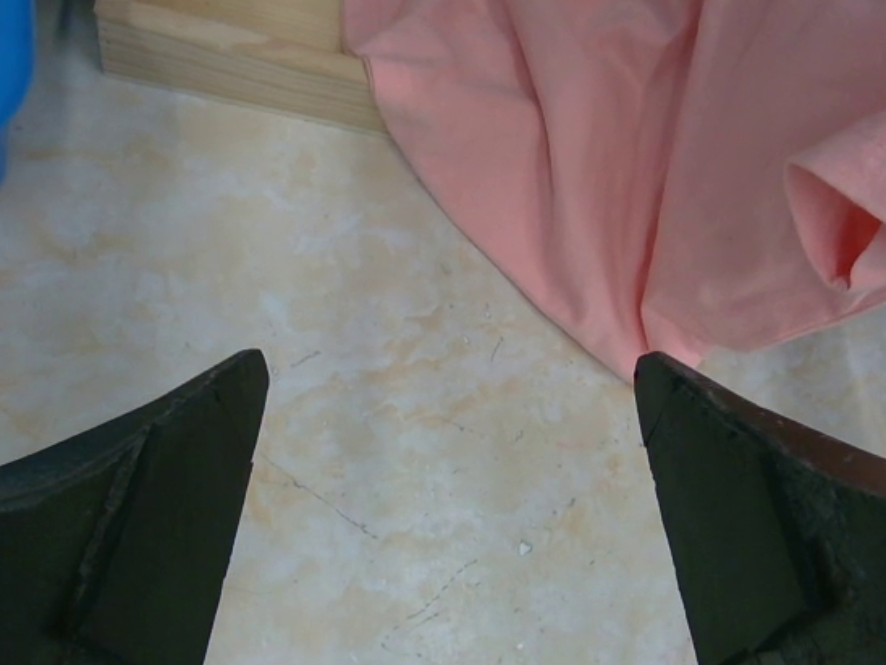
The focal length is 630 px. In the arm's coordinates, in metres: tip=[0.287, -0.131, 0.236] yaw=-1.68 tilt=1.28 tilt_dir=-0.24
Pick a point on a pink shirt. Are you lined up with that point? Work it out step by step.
Pink shirt: pixel (602, 109)
Spot straight below the gripper: (301, 465)
Error right in the picture ≈ 0.164 m
Error up in the picture ≈ 0.224 m
Picture right, in the arm's axes = (cos(yaw), sin(yaw)) = (cos(-1.68), sin(-1.68)) = (-0.109, -0.994)
Picture up, in the arm's axes = (-sin(yaw), cos(yaw)) = (0.994, -0.109)
Move = error right × picture right + error up × picture up = 0.164 × (-0.109, -0.994) + 0.224 × (0.994, -0.109) = (0.205, -0.187) m
Goal = tip + move = (0.287, -0.131) + (0.205, -0.187) = (0.492, -0.318) m
Length of the move = √(0.205² + (-0.187)²) = 0.277 m
Lined up (within 0.02 m)? 0.277 ≥ 0.02, so no
